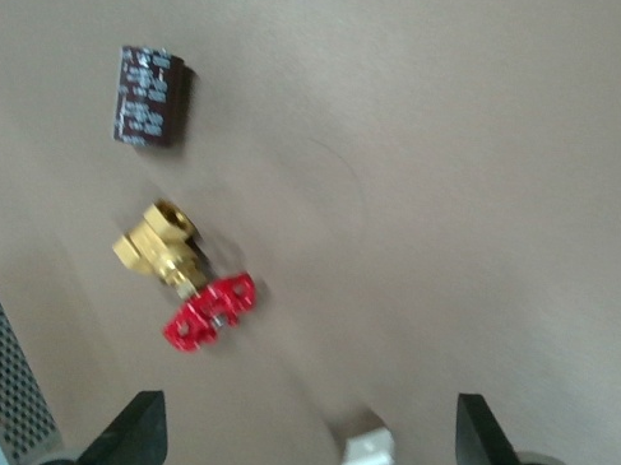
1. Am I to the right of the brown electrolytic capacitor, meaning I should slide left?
yes
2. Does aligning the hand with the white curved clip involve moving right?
yes
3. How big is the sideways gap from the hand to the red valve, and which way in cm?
4.8cm left
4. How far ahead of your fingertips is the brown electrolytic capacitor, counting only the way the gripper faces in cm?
about 8.3cm
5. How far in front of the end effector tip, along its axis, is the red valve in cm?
about 7.1cm
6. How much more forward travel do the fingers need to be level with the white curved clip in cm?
about 9.2cm
